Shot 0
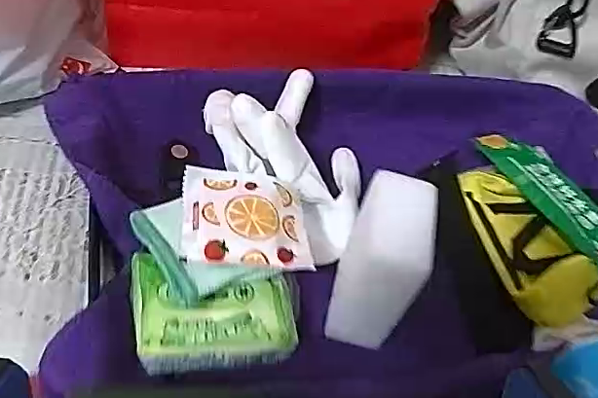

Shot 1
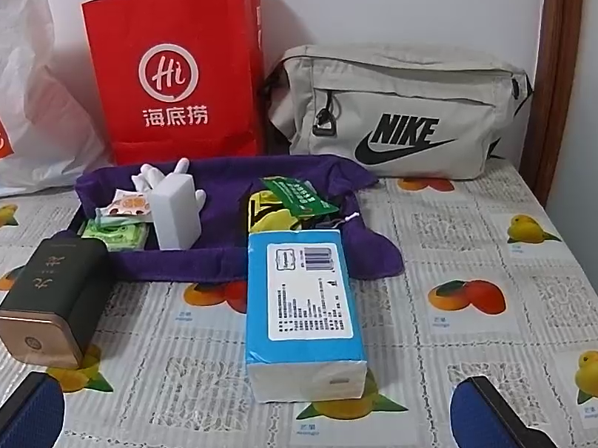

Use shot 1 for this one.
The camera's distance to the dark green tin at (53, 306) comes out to 366 mm.
